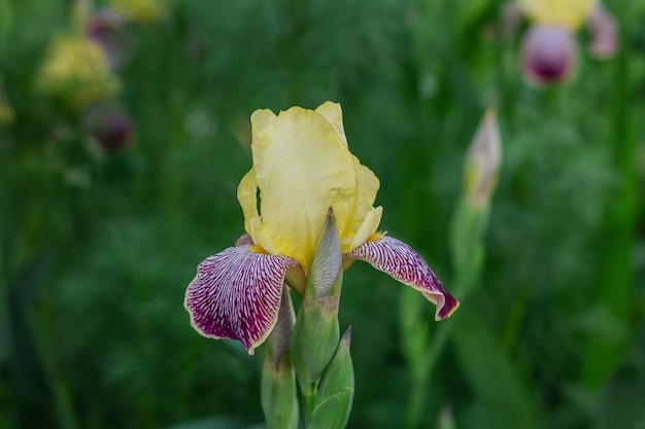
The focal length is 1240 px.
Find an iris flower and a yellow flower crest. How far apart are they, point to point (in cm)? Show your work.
Iris flower: pixel (296, 227), depth: about 42.9 cm
Yellow flower crest: pixel (306, 184), depth: about 42.5 cm
Gap across the image: about 1.5 cm
Depth gap = 42.9 - 42.5 = 0.4 cm
Distance = sqrt(gap across the image^2 + depth gap^2) = sqrt(1.5^2 + 0.4^2) = 1.6 cm
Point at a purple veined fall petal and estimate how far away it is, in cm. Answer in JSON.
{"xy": [237, 294], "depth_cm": 40.2}
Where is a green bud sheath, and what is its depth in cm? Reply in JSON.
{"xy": [320, 308], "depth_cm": 42.4}
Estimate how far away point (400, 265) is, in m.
0.419
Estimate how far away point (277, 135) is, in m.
0.420
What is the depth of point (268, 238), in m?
0.424
